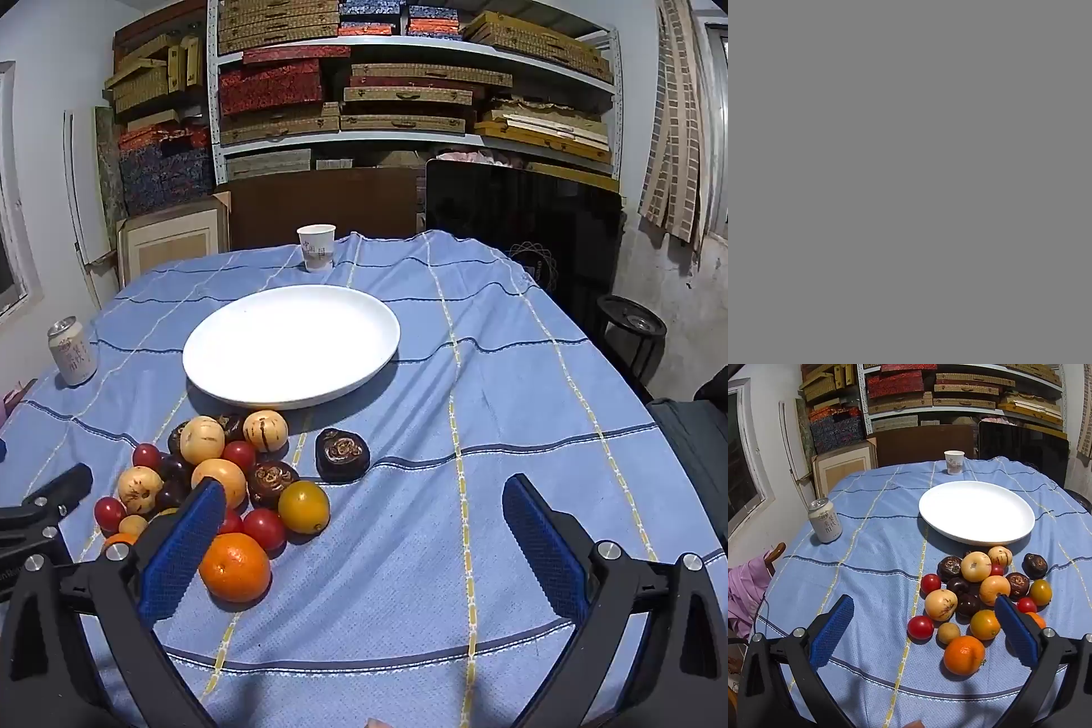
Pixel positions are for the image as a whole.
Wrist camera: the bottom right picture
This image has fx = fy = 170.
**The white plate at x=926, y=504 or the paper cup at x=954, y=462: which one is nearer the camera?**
The nearer one is the white plate.

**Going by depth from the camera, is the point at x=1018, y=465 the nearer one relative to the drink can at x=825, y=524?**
No

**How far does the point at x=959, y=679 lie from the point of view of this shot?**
Roughly 14.3cm.

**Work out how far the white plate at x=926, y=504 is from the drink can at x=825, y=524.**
My estimate is 22.7cm.

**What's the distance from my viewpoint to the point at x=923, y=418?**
I'd estimate 117.9cm.

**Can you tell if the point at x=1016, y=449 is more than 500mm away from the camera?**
Yes

